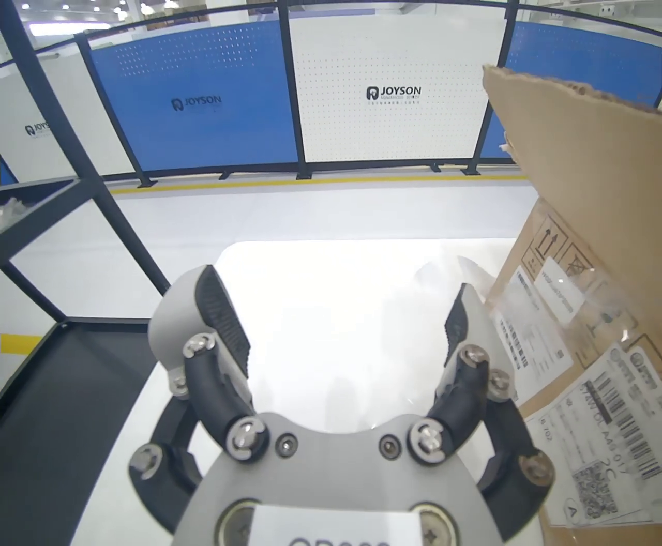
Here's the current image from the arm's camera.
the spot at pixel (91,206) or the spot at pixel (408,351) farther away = spot at pixel (91,206)
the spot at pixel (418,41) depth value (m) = 1.6
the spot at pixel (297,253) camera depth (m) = 0.4
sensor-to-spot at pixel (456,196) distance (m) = 1.9
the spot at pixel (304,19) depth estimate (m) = 1.5
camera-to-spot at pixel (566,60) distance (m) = 1.6
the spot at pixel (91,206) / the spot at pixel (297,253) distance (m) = 2.6
